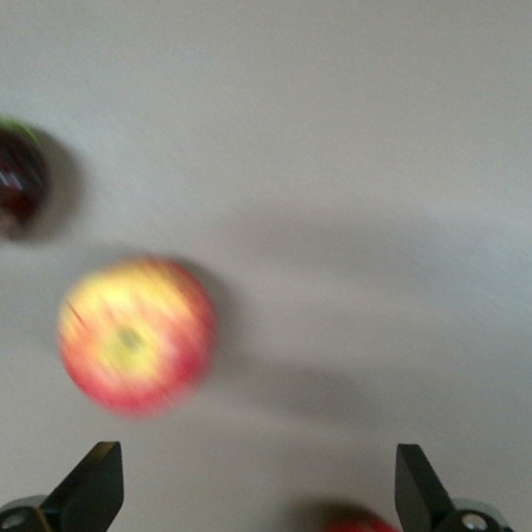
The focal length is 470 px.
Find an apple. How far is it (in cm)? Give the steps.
Position in the image: (135, 322)
Opposite edges: (137, 259), (137, 415)
Span in pixels = 415 - 259 = 156 px
Actual span ≈ 7.3 cm
Depth = focal length · actual span / span in pixels = 470 · 7.3 / 156 = 22.0 cm
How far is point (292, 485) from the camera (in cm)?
29.1
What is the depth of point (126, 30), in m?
0.237
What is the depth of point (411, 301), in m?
0.275
